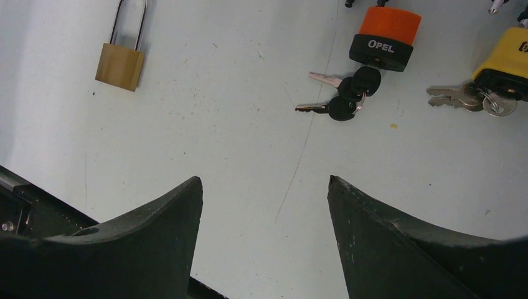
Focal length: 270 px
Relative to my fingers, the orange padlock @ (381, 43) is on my right.
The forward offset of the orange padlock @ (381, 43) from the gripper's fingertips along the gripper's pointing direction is 0.114m.
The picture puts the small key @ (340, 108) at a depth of 0.233m.
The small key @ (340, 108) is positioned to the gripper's right.
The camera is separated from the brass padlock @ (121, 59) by 0.299m.
